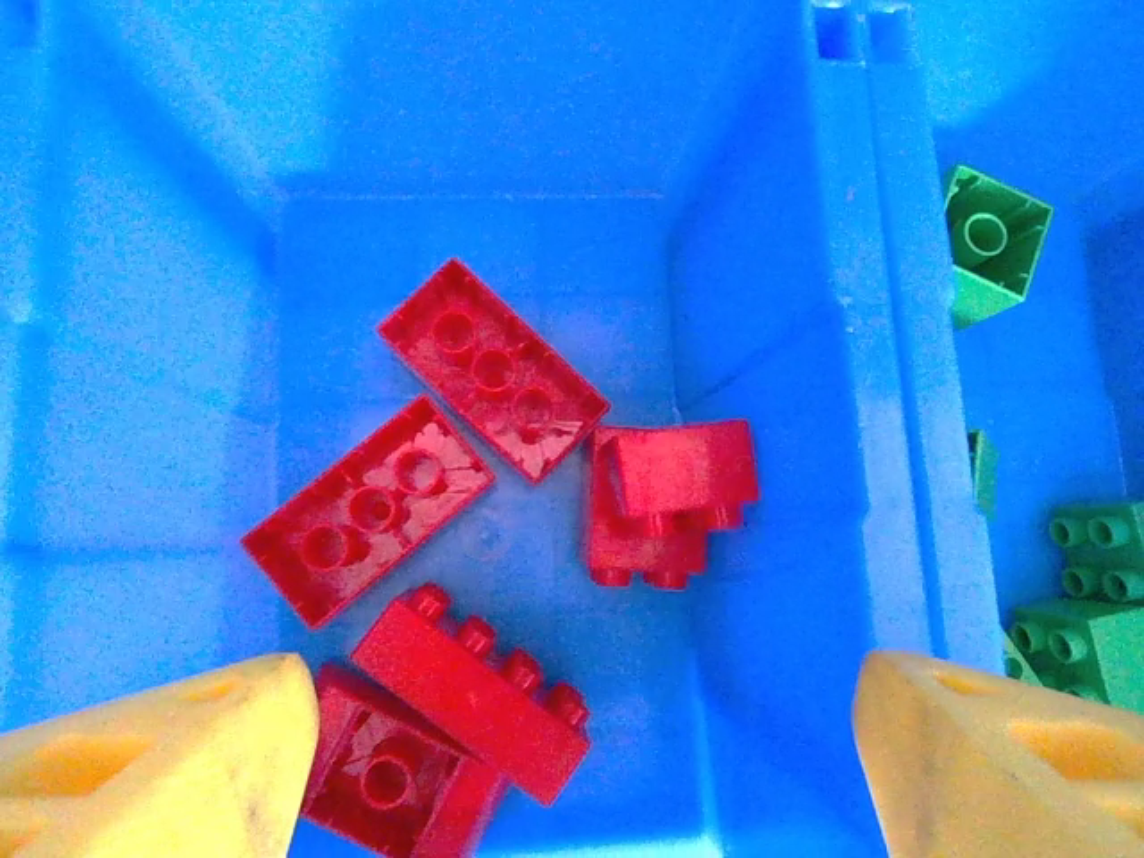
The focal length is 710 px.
**relative to the green legos at (1082, 628), is the red lego at (492, 369) left or right in the picture?**
Left

**Is the width of the red lego at (492, 369) too great for fingers that open to 2 inches?**
No

**To place the green legos at (1082, 628) at the red lego at (492, 369), would a person move it down or up in the picture?**
Up

